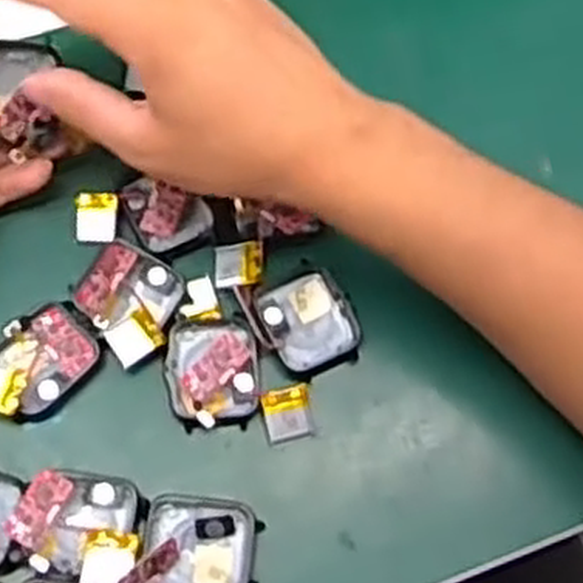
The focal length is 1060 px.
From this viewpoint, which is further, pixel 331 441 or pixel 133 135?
pixel 331 441

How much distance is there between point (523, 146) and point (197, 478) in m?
0.214

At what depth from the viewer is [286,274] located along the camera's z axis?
0.459 meters

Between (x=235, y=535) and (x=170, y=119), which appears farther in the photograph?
(x=235, y=535)

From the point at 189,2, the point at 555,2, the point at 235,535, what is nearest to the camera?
the point at 189,2

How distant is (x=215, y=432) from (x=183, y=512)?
0.036 m

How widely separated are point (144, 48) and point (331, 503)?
0.196 metres

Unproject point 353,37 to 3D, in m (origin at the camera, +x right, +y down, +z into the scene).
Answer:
(0.030, -0.122, 0.508)

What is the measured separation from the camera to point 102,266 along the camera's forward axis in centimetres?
44.5

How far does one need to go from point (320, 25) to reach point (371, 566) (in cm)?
25.3

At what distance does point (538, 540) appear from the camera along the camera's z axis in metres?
0.430

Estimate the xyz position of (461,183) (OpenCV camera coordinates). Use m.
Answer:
(0.062, -0.040, 0.387)

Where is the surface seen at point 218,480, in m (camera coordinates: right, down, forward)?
(-0.030, 0.077, 0.432)

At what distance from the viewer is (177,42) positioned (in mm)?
365

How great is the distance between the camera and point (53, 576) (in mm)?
409

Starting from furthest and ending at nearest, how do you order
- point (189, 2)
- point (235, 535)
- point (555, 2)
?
point (555, 2) → point (235, 535) → point (189, 2)

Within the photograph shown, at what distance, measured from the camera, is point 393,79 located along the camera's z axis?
1.645ft

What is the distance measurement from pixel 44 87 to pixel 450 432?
0.216 metres

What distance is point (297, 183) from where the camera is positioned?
15.14 inches

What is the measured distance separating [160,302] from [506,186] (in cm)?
15.1

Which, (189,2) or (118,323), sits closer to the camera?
(189,2)

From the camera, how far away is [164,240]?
1.489ft

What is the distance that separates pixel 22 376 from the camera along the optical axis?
42.7cm
